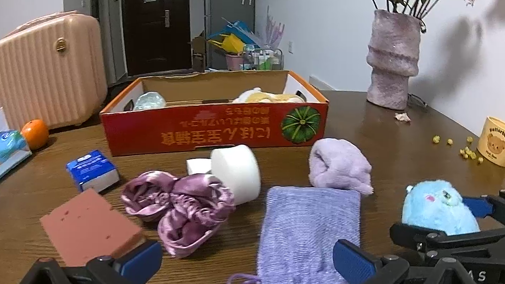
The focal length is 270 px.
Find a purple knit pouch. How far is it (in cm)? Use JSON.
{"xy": [304, 241], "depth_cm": 19.4}
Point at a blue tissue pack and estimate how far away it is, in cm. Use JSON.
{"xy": [93, 169], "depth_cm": 29.3}
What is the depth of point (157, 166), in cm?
35.0
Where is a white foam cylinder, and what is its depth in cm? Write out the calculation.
Pixel: (239, 169)
Opposite edges: (230, 147), (241, 203)
Size in pixels = sqrt((241 - 230)^2 + (203 - 147)^2) = 57 px
Physical size ≈ 5.5 cm
Depth = focal length * physical size / size in pixels = 270 * 5.5 / 57 = 26.1 cm
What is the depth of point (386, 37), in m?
0.50
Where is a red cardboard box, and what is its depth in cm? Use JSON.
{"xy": [214, 133], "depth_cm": 37.1}
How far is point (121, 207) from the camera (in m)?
0.28
